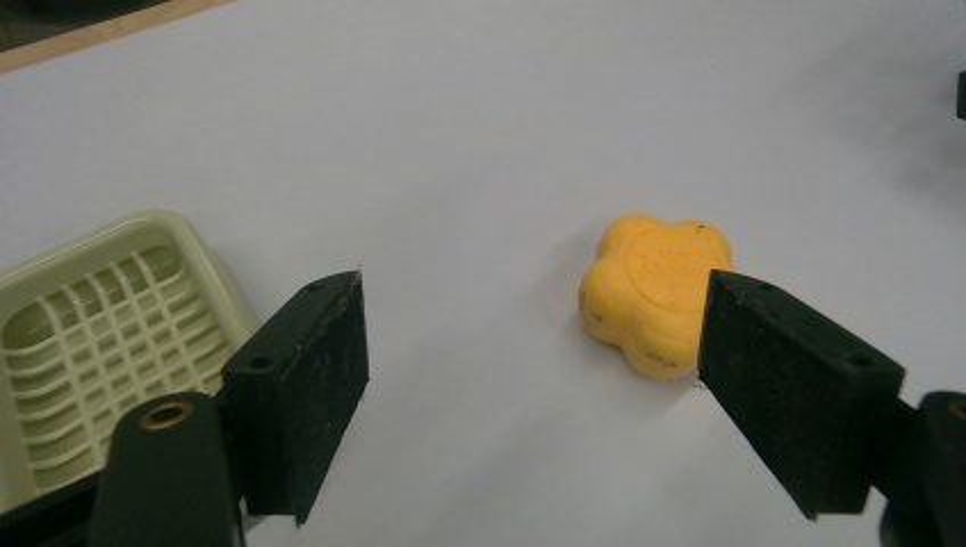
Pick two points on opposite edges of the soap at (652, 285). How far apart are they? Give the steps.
Physical size ≈ 5.6 cm
Edge pixels: (626, 357), (676, 223)
Size in pixels = √((676 − 626)² + (357 − 223)²) = 143 px
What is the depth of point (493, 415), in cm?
18.6
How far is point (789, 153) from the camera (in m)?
0.264
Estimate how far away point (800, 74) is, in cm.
30.3
